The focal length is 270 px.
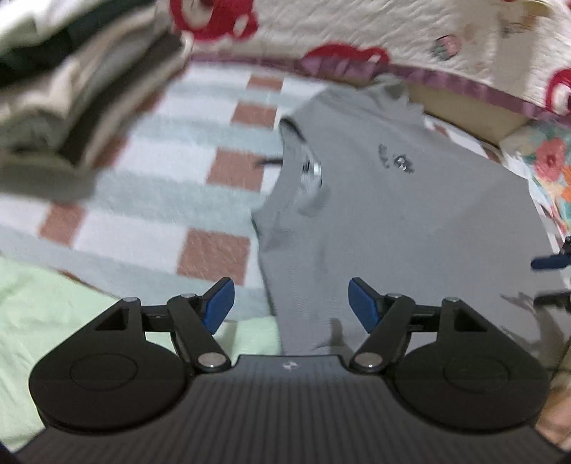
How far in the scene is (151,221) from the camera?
27.2cm

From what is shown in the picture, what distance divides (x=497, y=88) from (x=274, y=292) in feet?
2.330

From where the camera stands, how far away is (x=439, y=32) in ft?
1.358

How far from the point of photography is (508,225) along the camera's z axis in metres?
0.396

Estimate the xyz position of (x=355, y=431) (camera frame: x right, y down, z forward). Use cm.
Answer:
(1.3, 4.0, 3.8)

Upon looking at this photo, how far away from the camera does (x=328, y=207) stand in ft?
1.072

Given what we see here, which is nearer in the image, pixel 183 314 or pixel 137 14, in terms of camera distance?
pixel 183 314

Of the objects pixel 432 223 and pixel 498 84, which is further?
pixel 498 84

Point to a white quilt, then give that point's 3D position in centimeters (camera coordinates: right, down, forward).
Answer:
(410, 32), at (26.8, -41.4, 43.3)

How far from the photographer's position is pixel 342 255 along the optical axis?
0.951ft

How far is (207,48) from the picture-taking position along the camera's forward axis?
510 millimetres

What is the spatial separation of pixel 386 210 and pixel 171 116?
0.356 metres

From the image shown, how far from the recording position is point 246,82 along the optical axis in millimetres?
486

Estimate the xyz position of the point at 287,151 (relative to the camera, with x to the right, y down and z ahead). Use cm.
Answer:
(0.0, -10.0, 37.4)

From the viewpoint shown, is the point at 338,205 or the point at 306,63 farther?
the point at 306,63

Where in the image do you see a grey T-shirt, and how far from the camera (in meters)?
[410, 221], 0.342 meters

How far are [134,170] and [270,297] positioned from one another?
0.238m

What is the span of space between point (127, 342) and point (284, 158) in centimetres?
33.1

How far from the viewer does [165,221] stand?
27.6 centimetres
